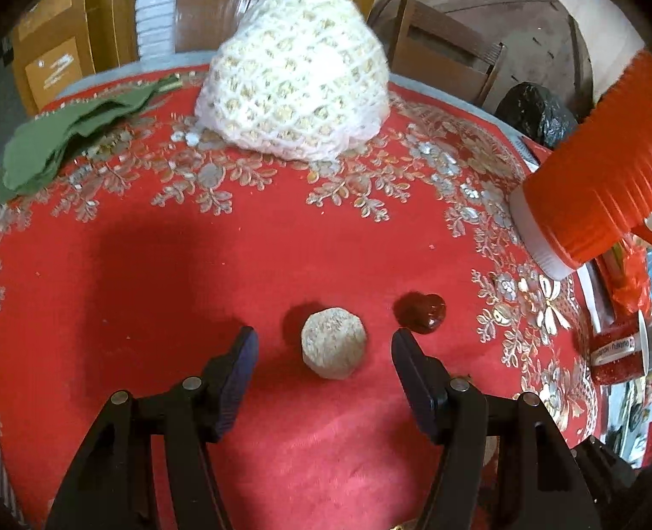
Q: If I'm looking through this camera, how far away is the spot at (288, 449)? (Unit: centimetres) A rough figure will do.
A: 11 cm from the camera.
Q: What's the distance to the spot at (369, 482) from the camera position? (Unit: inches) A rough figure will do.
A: Around 4 in.
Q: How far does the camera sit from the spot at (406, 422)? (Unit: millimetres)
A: Around 124 mm.
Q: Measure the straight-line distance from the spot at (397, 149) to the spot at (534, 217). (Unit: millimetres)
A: About 159 mm.
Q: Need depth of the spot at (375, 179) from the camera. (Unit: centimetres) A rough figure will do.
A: Approximately 20 cm.
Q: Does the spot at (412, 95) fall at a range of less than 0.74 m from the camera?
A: Yes.
